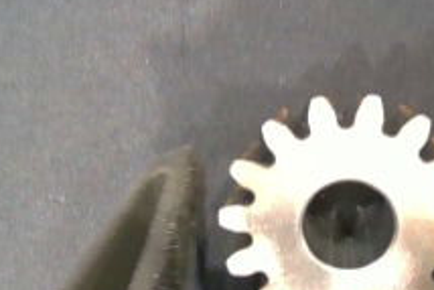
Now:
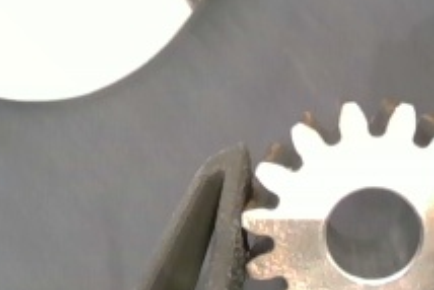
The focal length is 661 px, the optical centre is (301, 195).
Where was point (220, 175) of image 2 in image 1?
on the gripper
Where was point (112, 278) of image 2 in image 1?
out of view
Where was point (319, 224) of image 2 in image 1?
moved
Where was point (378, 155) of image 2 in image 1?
moved
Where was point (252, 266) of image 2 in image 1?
on the gripper
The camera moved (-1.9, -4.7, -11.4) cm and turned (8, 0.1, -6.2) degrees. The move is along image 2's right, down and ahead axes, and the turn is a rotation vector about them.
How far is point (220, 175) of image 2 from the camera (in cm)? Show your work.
Same point in image 1: it moves with the camera, so can't triangulate
Estimated depth ~ 10.9 cm
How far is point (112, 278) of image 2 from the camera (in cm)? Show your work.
Same point in image 1: out of view, so can't triangulate
Estimated depth ~ 24.7 cm
